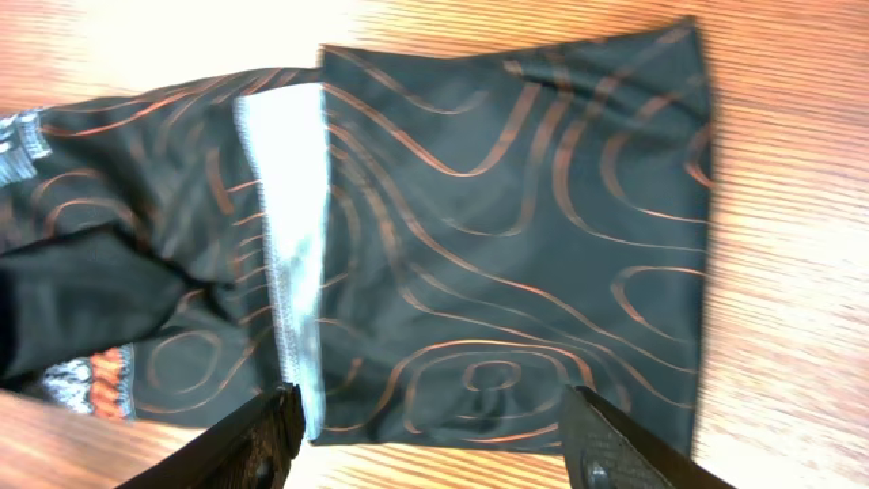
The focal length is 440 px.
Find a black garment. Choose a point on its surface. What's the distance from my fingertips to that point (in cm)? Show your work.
Where the fingertips would meet: at (429, 404), depth ~ 9.5 cm
Black garment: at (513, 260), depth ~ 19.6 cm
Ahead = object depth - fingertip depth = 19.6 - 9.5 = 10.1 cm
Right of the fingertips ~ 3.7 cm
Down from the fingertips ~ -2.7 cm
Straight-line distance = sqrt(ahead**2 + right**2 + down**2) = sqrt(10.1**2 + 3.7**2 + (-2.7)**2) = 11.1 cm
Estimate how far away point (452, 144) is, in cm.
19.2
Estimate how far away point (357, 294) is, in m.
0.215
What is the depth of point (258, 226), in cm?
21.9
